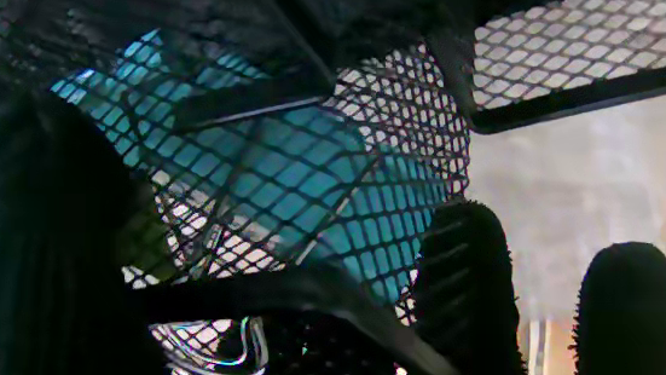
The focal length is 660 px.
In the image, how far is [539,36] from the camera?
0.181 meters

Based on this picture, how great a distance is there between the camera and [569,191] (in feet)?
0.881

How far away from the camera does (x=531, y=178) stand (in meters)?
0.262

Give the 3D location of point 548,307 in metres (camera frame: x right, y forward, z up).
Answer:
(0.138, 0.417, -0.077)

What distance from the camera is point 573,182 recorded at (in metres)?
0.262

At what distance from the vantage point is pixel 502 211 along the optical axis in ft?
0.951

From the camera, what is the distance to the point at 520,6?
0.171 m

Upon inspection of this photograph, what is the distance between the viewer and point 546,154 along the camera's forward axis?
24.4cm

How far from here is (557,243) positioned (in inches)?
12.60

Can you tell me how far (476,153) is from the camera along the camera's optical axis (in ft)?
0.810
